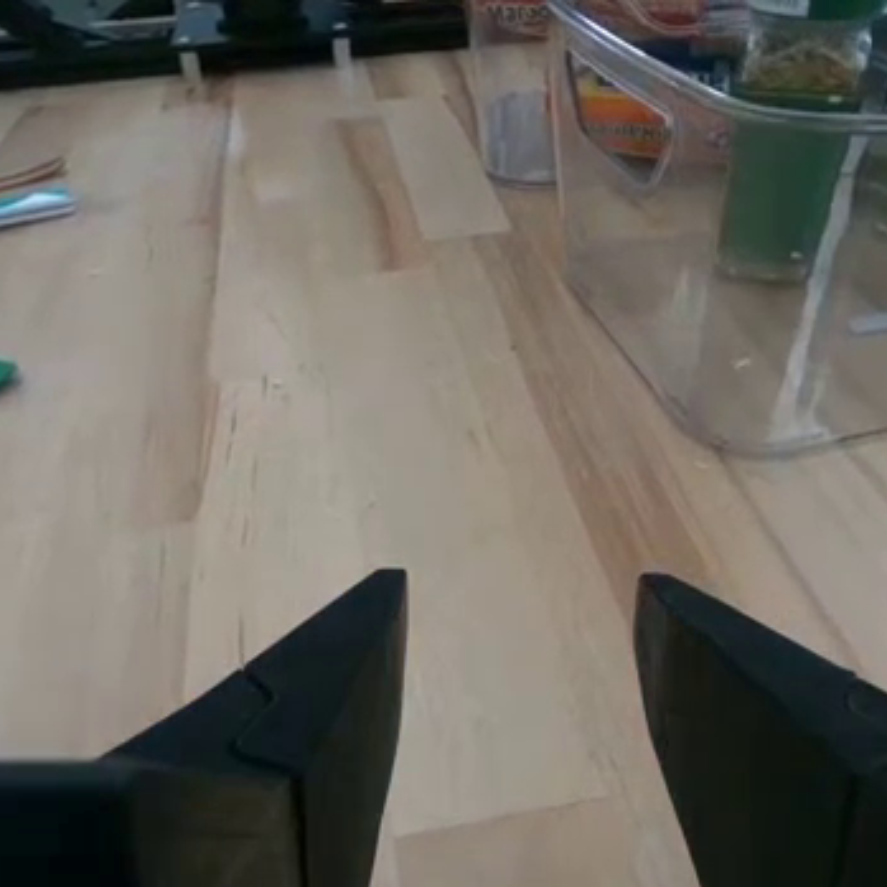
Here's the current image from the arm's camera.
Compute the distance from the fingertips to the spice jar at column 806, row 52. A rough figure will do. 0.21 metres
